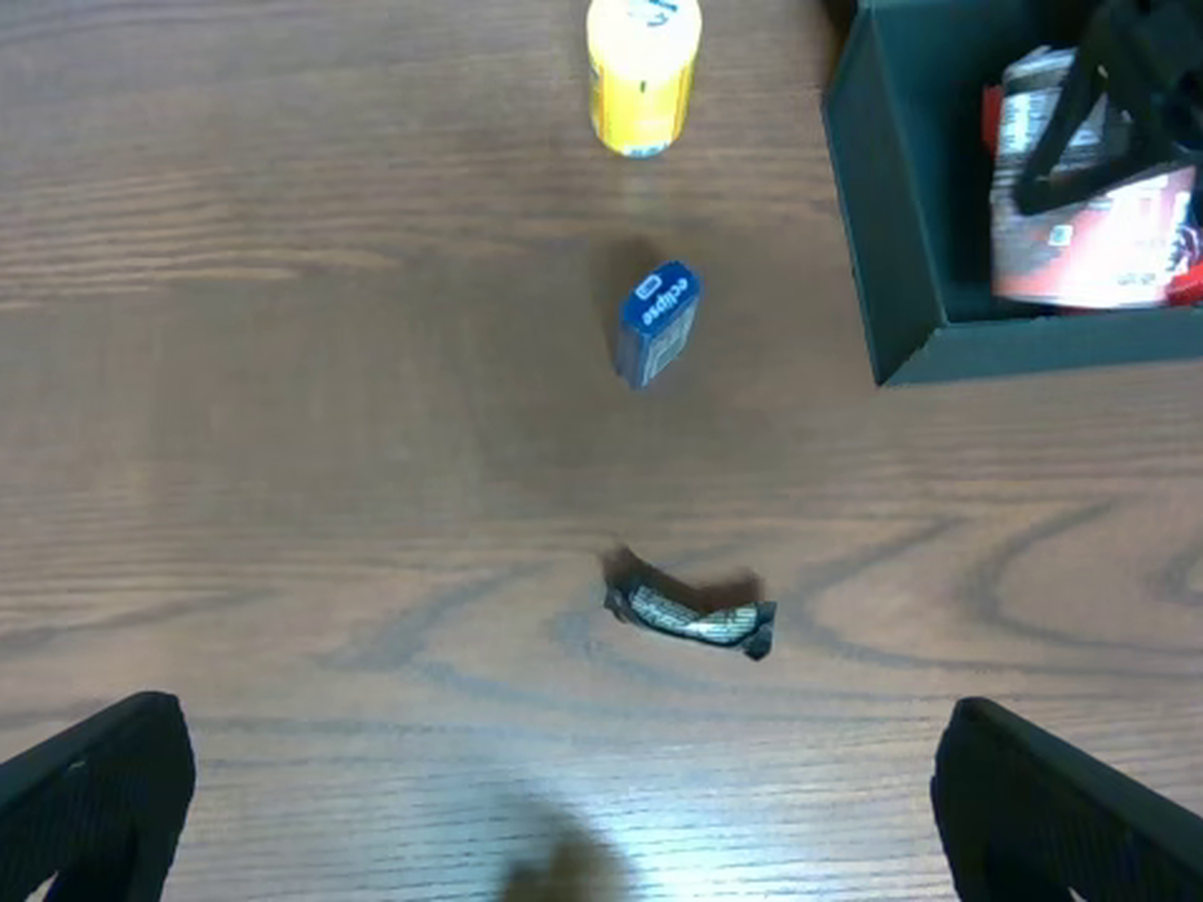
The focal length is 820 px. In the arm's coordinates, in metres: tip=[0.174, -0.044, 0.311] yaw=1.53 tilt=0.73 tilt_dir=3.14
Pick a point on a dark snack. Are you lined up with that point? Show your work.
Dark snack: pixel (718, 615)
Going straight down, the gripper lands at: (570, 695)
Error right in the picture ≈ 0.070 m
Error up in the picture ≈ 0.038 m
Picture right, in the arm's axes = (cos(yaw), sin(yaw)) = (cos(1.53), sin(1.53)) = (0.041, 0.999)
Picture up, in the arm's axes = (-sin(yaw), cos(yaw)) = (-0.999, 0.041)
Move = error right × picture right + error up × picture up = 0.070 × (0.041, 0.999) + 0.038 × (-0.999, 0.041) = (-0.035, 0.071) m
New position = tip + move = (0.174, -0.044) + (-0.035, 0.071) = (0.139, 0.027) m
Distance to move = √((-0.035)² + 0.071²) = 0.079 m
Lined up (within 0.02 m)? 0.079 ≥ 0.02, so no
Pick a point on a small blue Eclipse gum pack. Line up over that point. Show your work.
Small blue Eclipse gum pack: pixel (657, 311)
Going straight down, the gripper lands at: (570, 695)
Error right in the picture ≈ 0.040 m
Error up in the picture ≈ 0.170 m
Picture right, in the arm's axes = (cos(yaw), sin(yaw)) = (cos(1.53), sin(1.53)) = (0.041, 0.999)
Picture up, in the arm's axes = (-sin(yaw), cos(yaw)) = (-0.999, 0.041)
Move = error right × picture right + error up × picture up = 0.040 × (0.041, 0.999) + 0.170 × (-0.999, 0.041) = (-0.168, 0.047) m
New position = tip + move = (0.174, -0.044) + (-0.168, 0.047) = (0.006, 0.003) m
Distance to move = √((-0.168)² + 0.047²) = 0.174 m
Already lined up (within 0.02 m)? 0.174 ≥ 0.02, so no
